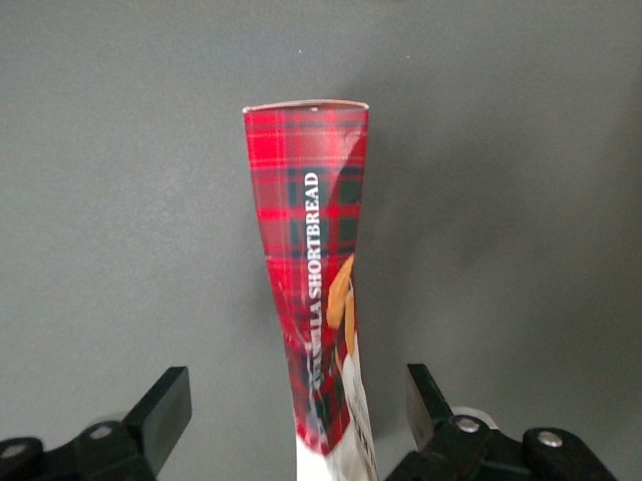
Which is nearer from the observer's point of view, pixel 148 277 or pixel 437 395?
pixel 437 395

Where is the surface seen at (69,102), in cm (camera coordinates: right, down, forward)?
(-13.6, -7.7, 20.8)

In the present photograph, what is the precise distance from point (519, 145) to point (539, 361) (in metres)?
0.142

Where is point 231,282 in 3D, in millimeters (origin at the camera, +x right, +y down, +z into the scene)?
(-55, 22, 232)

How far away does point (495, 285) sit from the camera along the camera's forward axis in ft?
0.806

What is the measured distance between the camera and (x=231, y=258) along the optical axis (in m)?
0.230

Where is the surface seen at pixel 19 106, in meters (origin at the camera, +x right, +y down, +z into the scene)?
(-0.162, -0.074, 0.206)

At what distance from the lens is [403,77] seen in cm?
21.8

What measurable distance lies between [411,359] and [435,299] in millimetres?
43

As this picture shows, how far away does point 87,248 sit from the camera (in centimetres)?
22.2

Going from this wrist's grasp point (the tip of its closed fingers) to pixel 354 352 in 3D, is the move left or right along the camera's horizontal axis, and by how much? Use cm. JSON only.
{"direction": "right", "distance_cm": 2.4}

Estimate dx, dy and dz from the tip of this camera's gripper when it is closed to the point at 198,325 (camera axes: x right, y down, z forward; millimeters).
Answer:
(-64, -4, 72)

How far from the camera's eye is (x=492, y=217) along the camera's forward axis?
237 mm

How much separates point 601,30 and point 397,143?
0.435 feet

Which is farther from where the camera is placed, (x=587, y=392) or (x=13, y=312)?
(x=587, y=392)

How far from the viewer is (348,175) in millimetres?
120

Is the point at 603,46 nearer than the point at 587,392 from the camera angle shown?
Yes

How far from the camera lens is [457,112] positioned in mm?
224

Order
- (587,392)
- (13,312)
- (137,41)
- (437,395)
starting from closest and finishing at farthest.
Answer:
(437,395), (137,41), (13,312), (587,392)

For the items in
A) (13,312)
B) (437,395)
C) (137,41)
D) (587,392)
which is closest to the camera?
(437,395)

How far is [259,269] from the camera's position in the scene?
0.232 meters

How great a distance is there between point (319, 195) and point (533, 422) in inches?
9.81

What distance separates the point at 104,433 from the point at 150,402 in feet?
0.060

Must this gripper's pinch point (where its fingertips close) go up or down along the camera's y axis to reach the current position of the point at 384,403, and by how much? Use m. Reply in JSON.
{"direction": "down", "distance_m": 0.051}

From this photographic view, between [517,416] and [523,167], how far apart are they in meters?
0.167

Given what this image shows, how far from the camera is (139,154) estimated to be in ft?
0.706

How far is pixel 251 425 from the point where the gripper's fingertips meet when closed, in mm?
113
